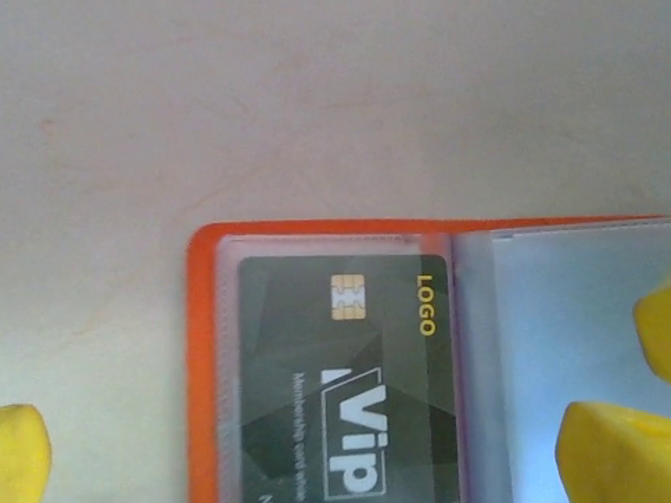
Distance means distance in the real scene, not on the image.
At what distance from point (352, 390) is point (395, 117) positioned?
0.255 feet

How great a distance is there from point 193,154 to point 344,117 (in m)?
0.04

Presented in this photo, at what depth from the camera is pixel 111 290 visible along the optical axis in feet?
0.46

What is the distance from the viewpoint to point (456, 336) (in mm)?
148

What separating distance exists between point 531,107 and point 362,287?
7.8 cm

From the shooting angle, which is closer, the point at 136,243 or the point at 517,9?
the point at 136,243

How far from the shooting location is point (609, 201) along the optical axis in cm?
16.8

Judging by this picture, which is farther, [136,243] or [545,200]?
[545,200]

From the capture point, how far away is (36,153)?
0.14 metres

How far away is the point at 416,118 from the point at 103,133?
8.9 cm

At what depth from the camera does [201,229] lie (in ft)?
0.48

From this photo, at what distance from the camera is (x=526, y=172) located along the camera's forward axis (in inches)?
6.46

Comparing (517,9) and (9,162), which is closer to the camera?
(9,162)

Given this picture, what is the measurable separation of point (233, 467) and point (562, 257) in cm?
10.3

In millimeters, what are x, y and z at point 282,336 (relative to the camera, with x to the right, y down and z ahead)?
(-14, 21, 139)

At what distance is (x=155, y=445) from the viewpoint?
0.14 meters

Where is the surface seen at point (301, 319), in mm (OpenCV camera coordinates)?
(-9, 17, 140)

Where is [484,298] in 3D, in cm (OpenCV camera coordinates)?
(3.9, 1.2, 15.0)

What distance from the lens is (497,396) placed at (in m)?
0.14

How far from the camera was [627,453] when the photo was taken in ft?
0.26
